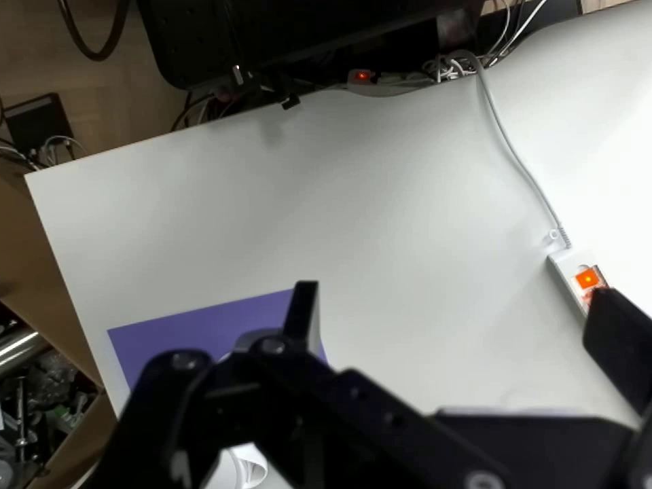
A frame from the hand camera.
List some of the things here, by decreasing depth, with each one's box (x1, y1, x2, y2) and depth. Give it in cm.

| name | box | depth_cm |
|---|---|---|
| black power adapter | [4, 93, 73, 156] | 146.9 |
| purple paper sheet | [108, 289, 293, 388] | 72.8 |
| white power strip | [547, 248, 609, 317] | 59.4 |

